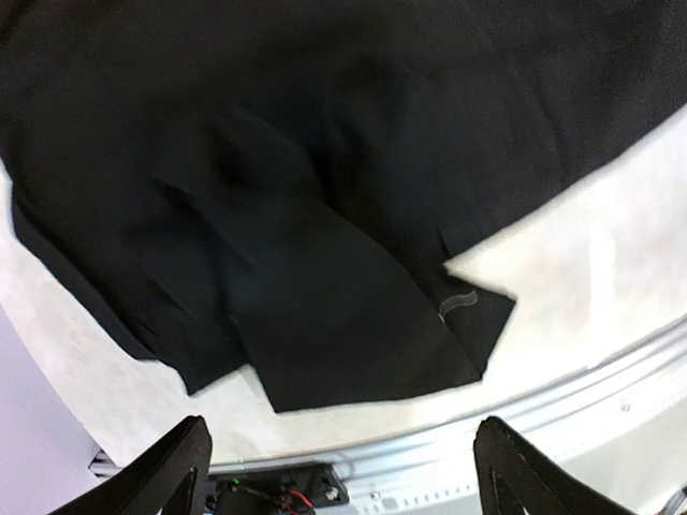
1. Which one is deeper in the image, the spot at <131, 440> or the spot at <91, 247>?
spot at <131, 440>
2. How far does the camera sit from the sleeve at <323, 323> (centimetres)? Round it. Digits only.
21
3. What's the depth of the spot at <22, 249> in this frame (centimetres)? Round it. Digits only.
22
4. What is the Euclidean distance between the spot at <198, 470> and the sleeve at <323, 323> (centimetres)? Round it. Digits only.
13
5. Depth reading at the spot at <408, 138> (centimetres)? Round it. Digits only.
19
